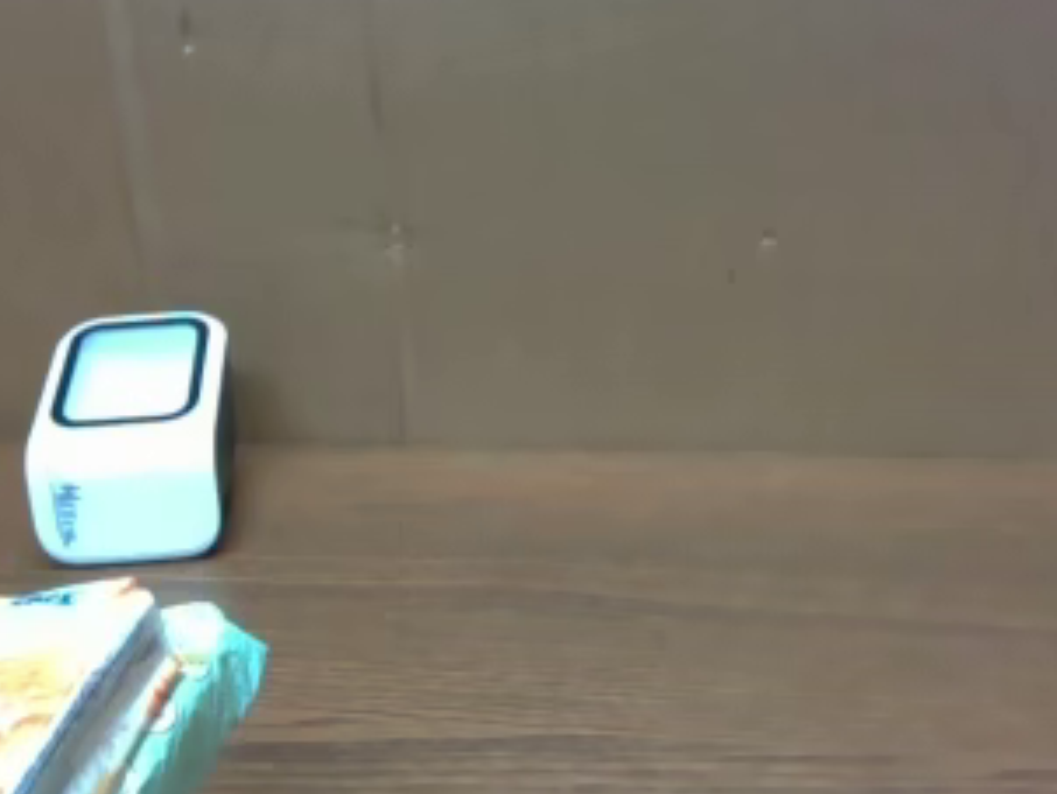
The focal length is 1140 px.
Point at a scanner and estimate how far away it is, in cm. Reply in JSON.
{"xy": [134, 431], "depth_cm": 52.9}
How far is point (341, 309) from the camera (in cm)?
62.7
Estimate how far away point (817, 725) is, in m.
0.40
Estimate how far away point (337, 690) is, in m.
0.44
